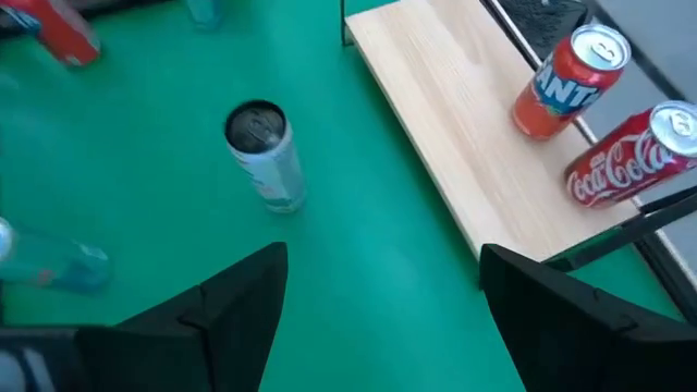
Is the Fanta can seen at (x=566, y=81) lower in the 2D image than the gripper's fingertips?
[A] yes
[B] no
[B]

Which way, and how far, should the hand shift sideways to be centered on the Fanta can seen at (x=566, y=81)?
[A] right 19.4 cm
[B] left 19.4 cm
[A]

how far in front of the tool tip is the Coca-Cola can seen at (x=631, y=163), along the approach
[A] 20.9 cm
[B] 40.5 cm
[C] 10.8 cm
[A]

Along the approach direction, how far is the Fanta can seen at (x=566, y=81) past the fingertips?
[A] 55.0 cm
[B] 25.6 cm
[B]

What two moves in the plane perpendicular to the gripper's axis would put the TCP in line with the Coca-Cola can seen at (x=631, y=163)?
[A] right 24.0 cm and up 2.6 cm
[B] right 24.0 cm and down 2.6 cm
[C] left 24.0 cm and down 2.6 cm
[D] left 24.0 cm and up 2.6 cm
[B]

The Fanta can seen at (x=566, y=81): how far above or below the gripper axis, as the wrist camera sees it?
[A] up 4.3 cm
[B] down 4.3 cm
[A]

